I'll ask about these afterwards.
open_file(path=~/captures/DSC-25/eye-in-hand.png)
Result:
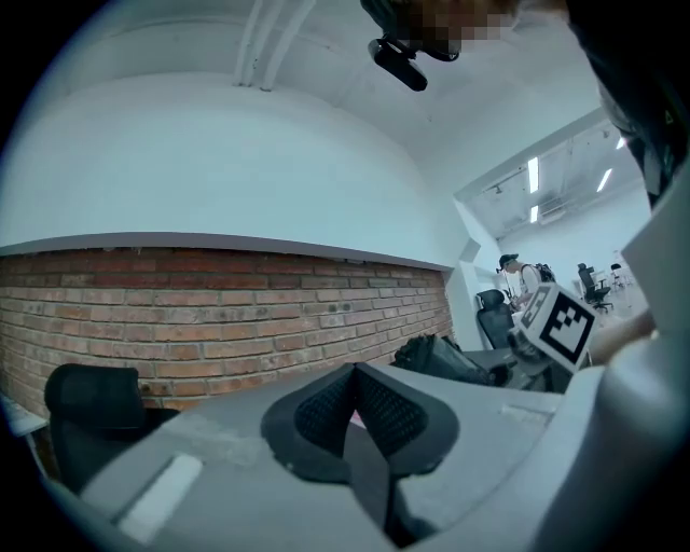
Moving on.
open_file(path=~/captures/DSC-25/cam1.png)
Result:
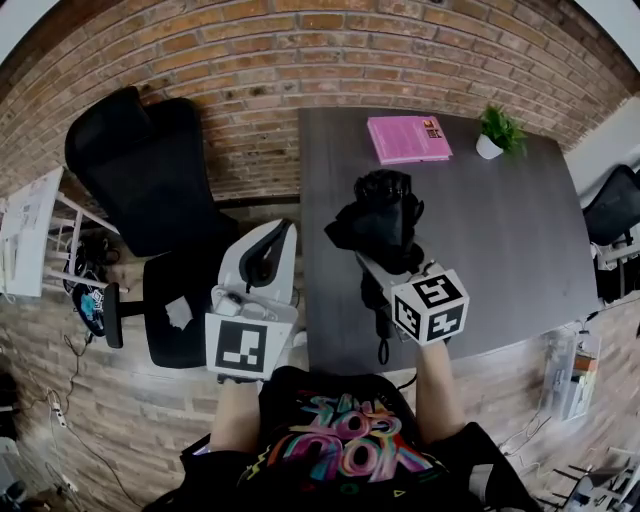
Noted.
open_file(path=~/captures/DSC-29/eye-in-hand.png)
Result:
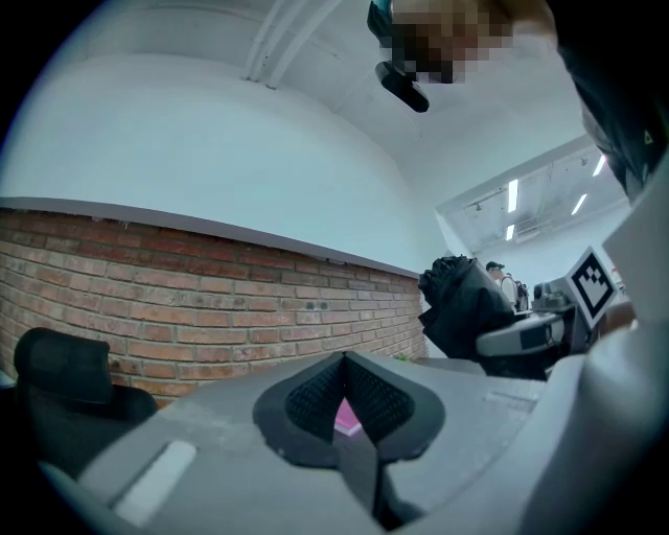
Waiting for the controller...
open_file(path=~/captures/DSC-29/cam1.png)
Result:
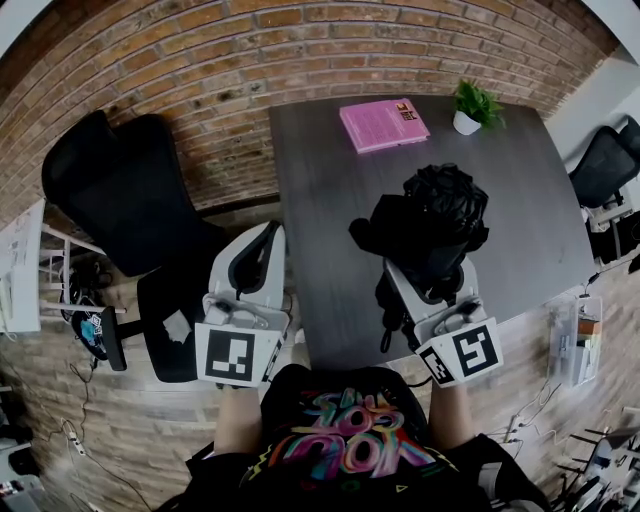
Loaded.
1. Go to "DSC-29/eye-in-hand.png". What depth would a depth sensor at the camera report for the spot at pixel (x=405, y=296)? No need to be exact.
1120 mm
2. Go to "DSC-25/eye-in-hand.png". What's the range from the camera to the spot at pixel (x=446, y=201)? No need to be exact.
1271 mm
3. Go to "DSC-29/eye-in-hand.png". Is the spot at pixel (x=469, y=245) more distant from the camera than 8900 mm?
no
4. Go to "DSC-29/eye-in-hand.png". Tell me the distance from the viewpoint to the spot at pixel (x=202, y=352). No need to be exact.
360 mm
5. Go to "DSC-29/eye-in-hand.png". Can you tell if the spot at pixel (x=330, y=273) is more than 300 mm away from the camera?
yes
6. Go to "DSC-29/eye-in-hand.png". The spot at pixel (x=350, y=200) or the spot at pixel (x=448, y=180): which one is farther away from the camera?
the spot at pixel (x=448, y=180)
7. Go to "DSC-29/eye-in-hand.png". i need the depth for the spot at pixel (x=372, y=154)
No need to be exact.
1366 mm
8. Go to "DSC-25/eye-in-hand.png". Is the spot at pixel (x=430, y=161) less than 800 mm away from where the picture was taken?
no
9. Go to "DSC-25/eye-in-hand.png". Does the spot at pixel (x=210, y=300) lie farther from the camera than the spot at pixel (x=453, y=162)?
no
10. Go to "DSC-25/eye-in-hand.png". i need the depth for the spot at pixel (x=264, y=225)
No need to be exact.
468 mm
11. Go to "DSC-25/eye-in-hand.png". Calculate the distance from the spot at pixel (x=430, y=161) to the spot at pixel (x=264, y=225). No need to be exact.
1903 mm
